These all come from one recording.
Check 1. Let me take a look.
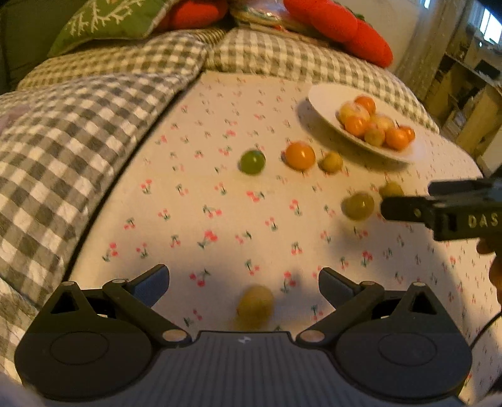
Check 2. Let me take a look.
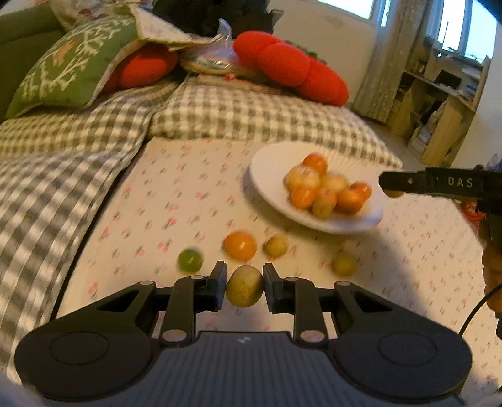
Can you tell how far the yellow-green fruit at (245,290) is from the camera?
13.3 cm
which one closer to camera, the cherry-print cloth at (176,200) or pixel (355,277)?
pixel (355,277)
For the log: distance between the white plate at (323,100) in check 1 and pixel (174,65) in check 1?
25.8 cm
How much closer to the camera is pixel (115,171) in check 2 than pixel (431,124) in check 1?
14.5 cm
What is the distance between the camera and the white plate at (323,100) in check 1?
32.3 cm
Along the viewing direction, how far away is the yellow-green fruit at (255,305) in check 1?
15.6 cm
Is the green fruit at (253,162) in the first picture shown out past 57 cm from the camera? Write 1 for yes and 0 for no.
0
